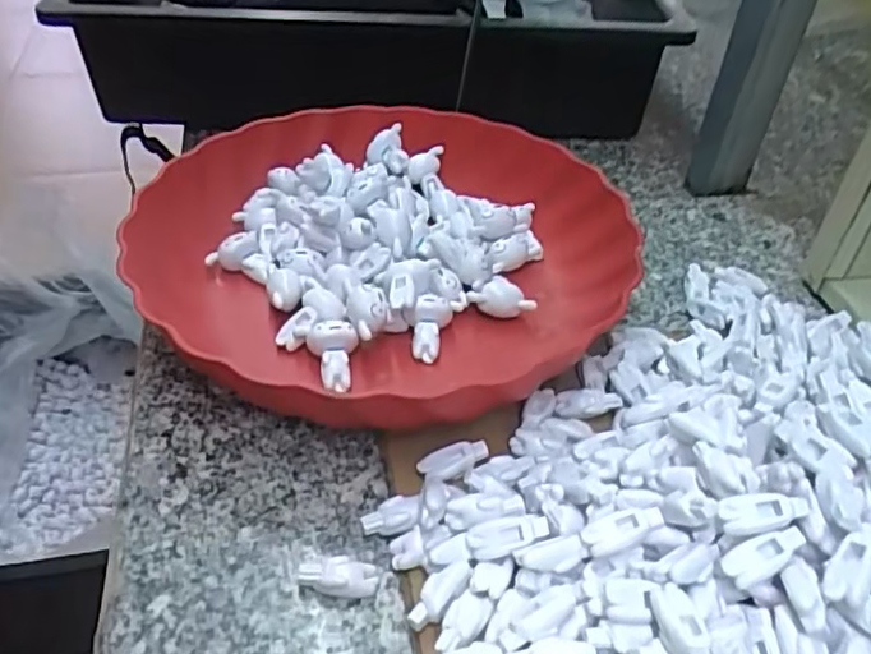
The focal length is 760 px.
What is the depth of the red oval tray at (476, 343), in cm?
39.6
